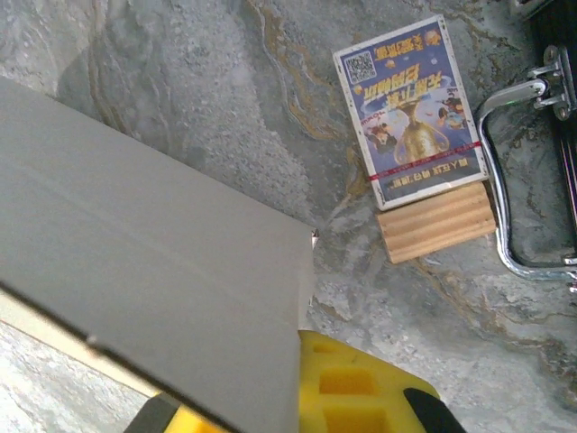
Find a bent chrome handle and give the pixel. (x=500, y=181)
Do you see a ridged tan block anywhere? yes
